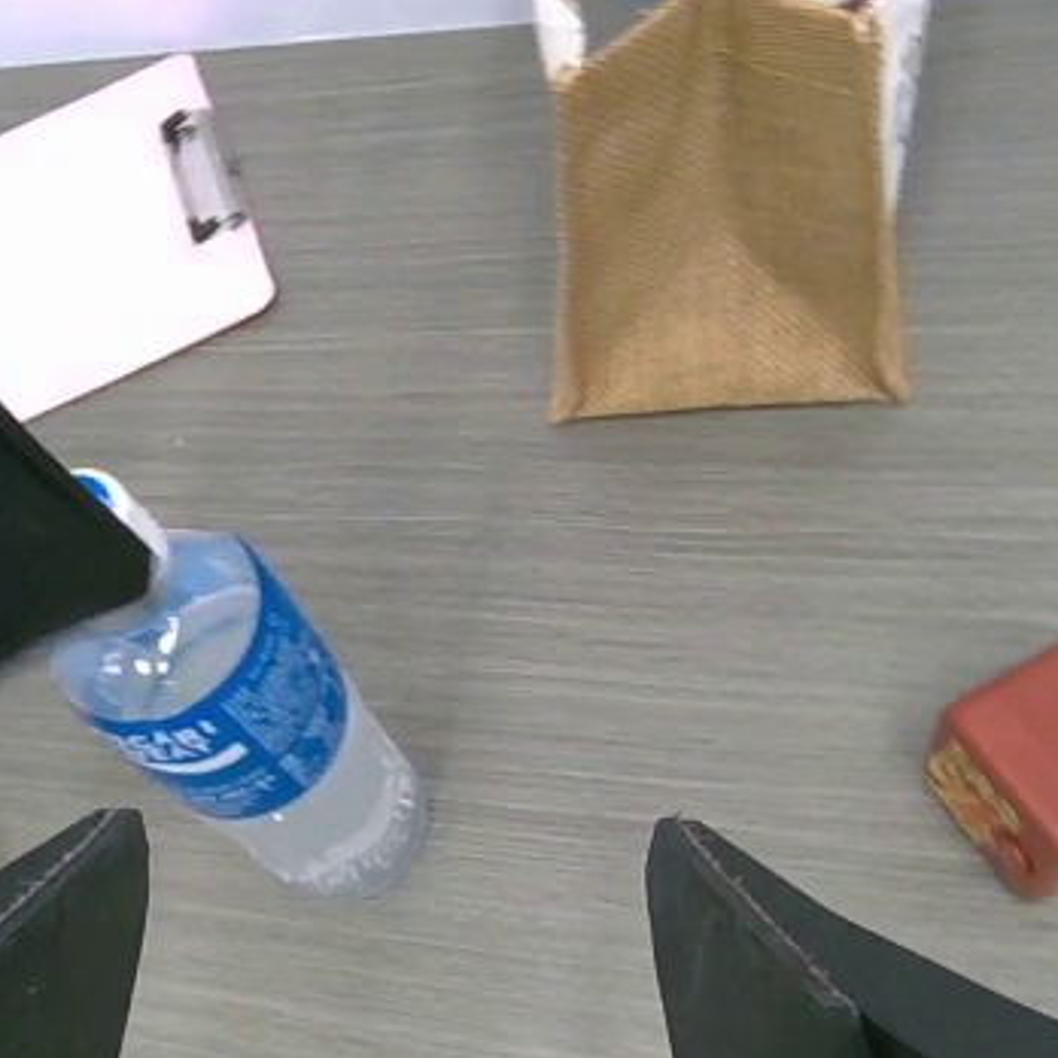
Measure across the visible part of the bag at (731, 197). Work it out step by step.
Real size ≈ 10.9 cm
Edges: (557, 197), (895, 197)
Apparent size = 895 - 557 = 338 px
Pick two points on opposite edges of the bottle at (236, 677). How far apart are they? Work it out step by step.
Real size ≈ 5.7 cm
Edges: (149, 774), (298, 609)
Apparent size = sqrt((298 - 149)^2 + (774 - 609)^2) = 222 px
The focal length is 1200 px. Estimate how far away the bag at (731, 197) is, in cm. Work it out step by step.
Distance = focal length * real size / apparent size = 1200 * 10.9 / 338 = 38.7 cm
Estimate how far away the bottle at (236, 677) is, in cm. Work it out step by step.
Distance = focal length * real size / apparent size = 1200 * 5.7 / 222 = 30.8 cm
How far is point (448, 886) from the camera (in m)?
0.423
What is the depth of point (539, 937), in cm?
40.7
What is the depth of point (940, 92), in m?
0.519
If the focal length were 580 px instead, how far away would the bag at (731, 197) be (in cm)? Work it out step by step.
Distance = focal length * real size / apparent size = 580 * 10.9 / 338 = 18.7 cm
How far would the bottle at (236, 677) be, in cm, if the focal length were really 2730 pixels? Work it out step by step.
Distance = focal length * real size / apparent size = 2730 * 5.7 / 222 = 70.1 cm
